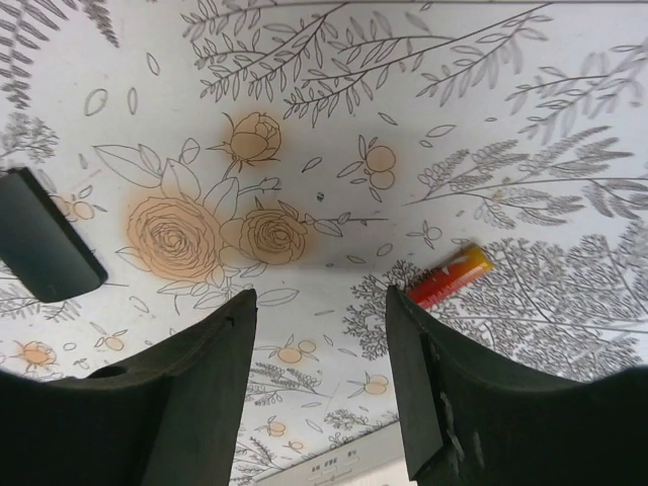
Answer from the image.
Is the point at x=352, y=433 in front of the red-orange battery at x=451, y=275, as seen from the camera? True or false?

False

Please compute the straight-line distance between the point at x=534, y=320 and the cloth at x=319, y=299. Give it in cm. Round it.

9

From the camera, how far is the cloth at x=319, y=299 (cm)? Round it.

17

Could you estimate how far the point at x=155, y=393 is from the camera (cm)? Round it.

6

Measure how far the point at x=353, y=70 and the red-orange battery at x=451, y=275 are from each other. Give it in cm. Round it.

9

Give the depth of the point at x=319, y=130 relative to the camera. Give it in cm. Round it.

14

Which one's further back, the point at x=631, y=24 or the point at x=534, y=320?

point at x=534, y=320

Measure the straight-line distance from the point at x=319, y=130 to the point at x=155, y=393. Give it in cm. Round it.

10

